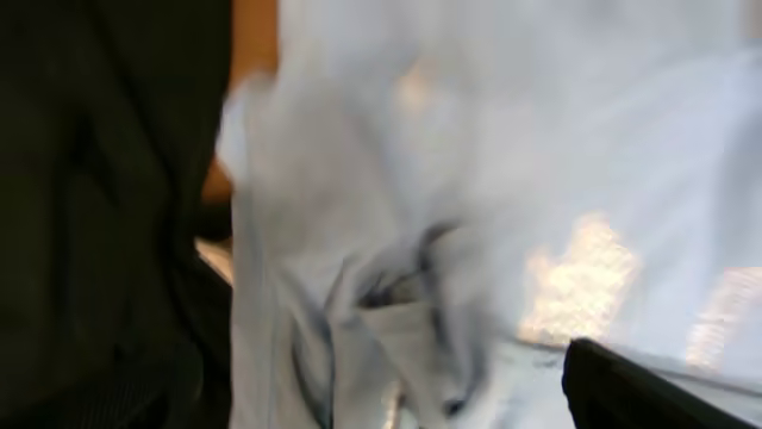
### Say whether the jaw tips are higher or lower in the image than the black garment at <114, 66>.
Lower.

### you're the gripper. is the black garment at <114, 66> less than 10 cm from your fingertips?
No.

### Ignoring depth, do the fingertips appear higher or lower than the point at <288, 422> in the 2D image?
Higher.

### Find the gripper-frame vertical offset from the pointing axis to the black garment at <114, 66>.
5.4 cm up.

